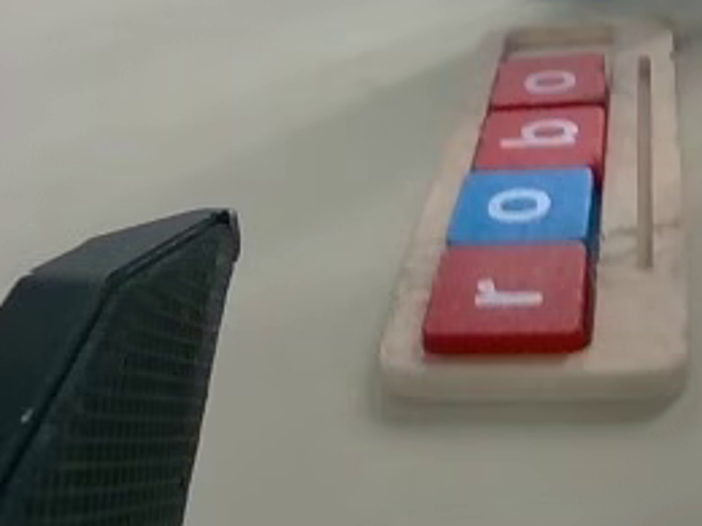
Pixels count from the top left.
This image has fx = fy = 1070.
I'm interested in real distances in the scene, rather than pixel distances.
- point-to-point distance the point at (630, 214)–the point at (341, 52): 156 millimeters
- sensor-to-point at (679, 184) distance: 239 millimeters
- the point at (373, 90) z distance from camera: 332 millimeters
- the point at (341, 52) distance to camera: 363 millimeters
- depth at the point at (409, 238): 256 millimeters
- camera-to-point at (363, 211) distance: 271 millimeters
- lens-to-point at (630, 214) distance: 235 millimeters
